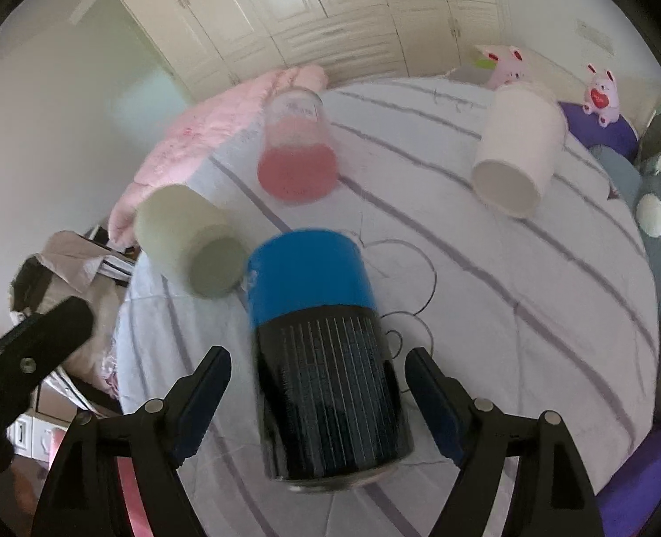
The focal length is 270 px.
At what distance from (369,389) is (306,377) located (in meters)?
0.023

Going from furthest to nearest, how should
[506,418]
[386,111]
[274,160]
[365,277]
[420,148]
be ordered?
[386,111]
[420,148]
[274,160]
[365,277]
[506,418]

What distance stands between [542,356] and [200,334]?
0.757ft

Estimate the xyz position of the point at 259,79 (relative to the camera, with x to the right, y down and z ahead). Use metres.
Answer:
(-0.347, -0.979, 1.122)

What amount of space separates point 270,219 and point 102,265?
0.788 metres

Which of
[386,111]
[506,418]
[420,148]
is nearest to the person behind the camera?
[506,418]

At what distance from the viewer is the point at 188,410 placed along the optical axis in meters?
0.067

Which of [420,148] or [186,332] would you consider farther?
[420,148]

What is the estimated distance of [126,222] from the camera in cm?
92.6

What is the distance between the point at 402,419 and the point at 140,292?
0.941 feet

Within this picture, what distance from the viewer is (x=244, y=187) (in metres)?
0.274

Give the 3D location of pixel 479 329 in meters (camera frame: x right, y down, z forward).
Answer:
(0.082, 0.032, 0.130)

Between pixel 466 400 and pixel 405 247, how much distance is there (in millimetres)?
114

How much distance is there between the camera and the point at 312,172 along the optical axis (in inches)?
8.15

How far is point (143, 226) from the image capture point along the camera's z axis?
19.1cm

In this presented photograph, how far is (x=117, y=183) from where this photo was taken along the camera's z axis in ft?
6.546

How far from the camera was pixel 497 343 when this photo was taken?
122 mm

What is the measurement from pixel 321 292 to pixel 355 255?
33 millimetres

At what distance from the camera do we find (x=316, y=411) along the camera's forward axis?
0.271 ft

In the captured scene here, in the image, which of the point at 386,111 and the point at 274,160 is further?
the point at 386,111

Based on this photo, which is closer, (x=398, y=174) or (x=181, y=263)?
(x=181, y=263)

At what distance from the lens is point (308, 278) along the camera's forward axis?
11.2 centimetres

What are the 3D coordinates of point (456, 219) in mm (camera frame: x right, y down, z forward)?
(87, -34, 171)
